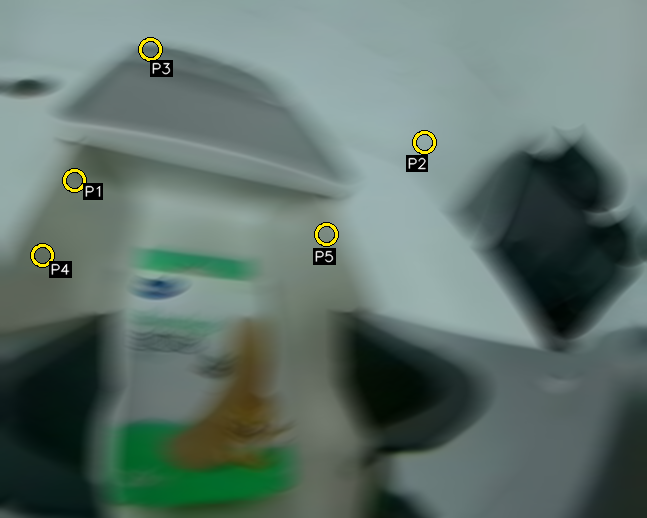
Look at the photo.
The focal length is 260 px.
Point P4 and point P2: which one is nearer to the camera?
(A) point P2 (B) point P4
B
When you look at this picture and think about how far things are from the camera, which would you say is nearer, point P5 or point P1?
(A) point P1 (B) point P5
A
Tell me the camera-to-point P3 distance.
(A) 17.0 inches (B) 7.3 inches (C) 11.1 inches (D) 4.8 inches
B
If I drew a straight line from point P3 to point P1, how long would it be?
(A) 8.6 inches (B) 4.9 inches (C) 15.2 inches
A
